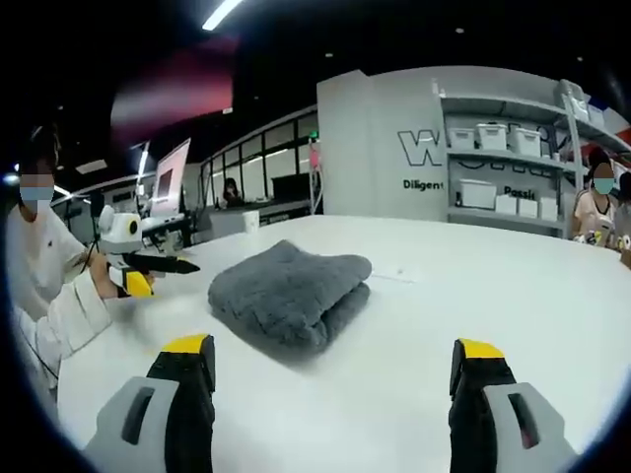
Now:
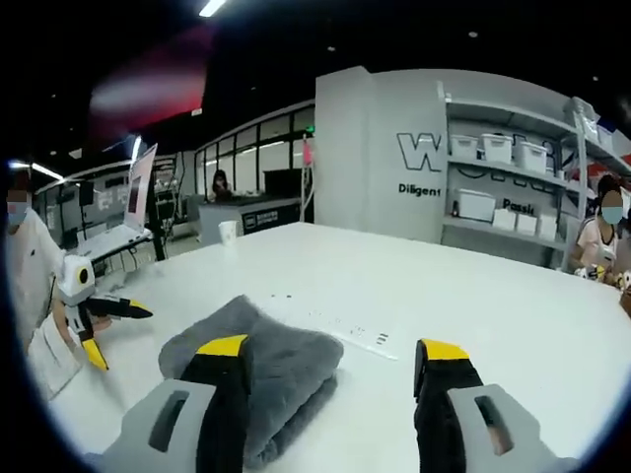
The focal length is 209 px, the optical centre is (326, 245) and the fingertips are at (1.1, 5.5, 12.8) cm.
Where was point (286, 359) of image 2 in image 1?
[326, 264]
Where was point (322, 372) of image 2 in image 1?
[358, 273]
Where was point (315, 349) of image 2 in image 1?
[350, 259]
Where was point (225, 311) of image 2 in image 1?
[271, 251]
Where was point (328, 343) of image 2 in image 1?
[360, 258]
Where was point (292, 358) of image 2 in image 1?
[331, 263]
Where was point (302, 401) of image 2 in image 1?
[346, 289]
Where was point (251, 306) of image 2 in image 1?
[293, 245]
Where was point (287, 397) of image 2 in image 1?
[334, 280]
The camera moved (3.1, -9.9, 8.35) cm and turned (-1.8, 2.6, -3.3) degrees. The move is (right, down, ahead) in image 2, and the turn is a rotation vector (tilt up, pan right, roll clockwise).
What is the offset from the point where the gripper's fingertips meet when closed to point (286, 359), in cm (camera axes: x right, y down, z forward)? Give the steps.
Match in image 1: (326, 264)
Lens distortion: too large to triangulate
Depth by eye ≈ 18.6 cm
Right of the camera ≈ -4.1 cm
Down from the camera ≈ 11.5 cm
From the fingertips = (right, down, depth) − fingertips = (-4.1, 11.5, 18.6) − (1.1, 5.5, 12.8) = (-5.2, 6.0, 5.8) cm
Between the fingers? no
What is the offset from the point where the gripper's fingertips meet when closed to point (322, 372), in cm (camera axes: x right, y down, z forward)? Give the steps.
Match in image 1: (358, 273)
Lens distortion: too large to triangulate
Depth by eye ≈ 18.1 cm
Right of the camera ≈ -0.4 cm
Down from the camera ≈ 12.7 cm
From the fingertips = (right, down, depth) − fingertips = (-0.4, 12.7, 18.1) − (1.1, 5.5, 12.8) = (-1.5, 7.2, 5.3) cm
Between the fingers? no
